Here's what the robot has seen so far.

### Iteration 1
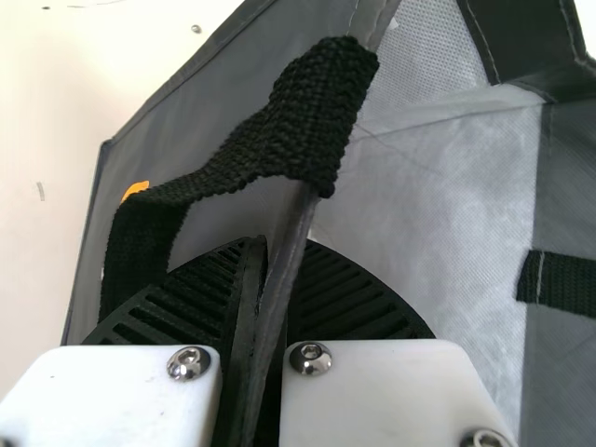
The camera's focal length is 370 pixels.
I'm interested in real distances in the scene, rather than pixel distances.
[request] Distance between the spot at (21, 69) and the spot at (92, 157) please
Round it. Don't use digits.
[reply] five inches

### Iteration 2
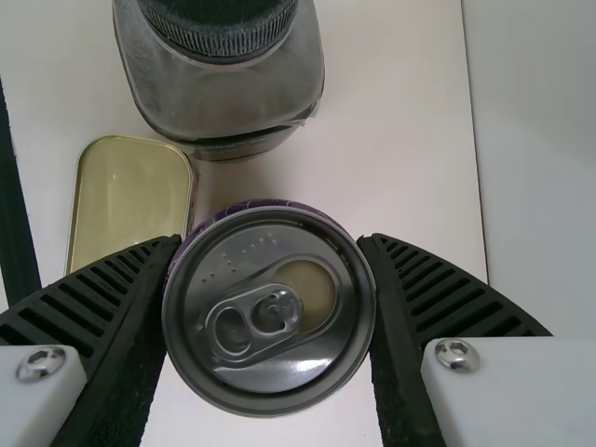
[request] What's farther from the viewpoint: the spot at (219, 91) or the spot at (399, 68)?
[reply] the spot at (399, 68)
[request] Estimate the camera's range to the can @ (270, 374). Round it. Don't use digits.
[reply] four inches
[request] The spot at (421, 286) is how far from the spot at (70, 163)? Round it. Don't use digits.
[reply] nine inches

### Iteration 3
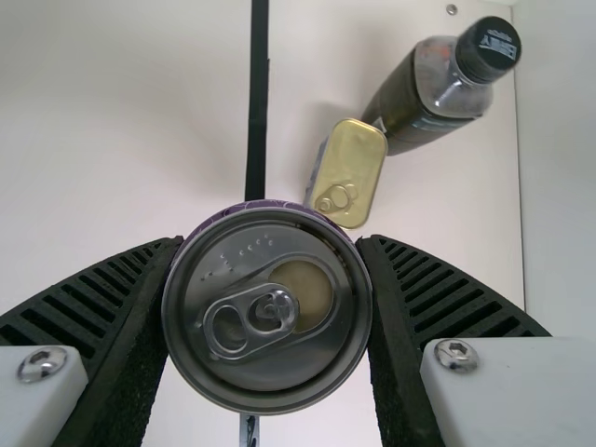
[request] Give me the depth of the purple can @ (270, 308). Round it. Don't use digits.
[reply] four inches

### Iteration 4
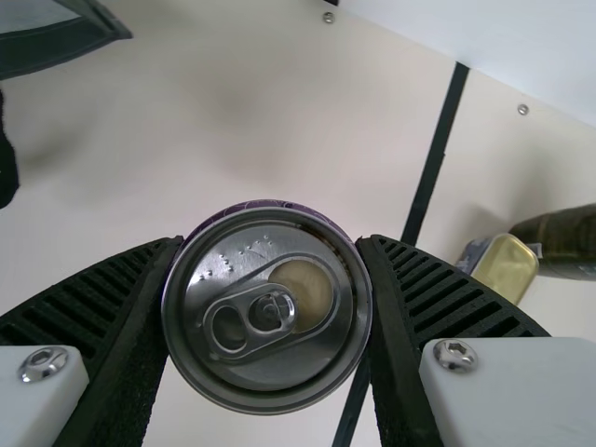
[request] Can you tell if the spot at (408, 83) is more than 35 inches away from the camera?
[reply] no
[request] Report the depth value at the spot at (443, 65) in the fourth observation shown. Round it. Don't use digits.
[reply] seventeen inches
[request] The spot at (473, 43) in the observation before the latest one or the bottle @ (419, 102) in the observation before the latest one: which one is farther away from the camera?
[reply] the bottle @ (419, 102) in the observation before the latest one
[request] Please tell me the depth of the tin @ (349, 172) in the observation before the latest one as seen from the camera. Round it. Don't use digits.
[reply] thirteen inches
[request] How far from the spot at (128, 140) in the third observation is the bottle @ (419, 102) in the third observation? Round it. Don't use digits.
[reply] ten inches
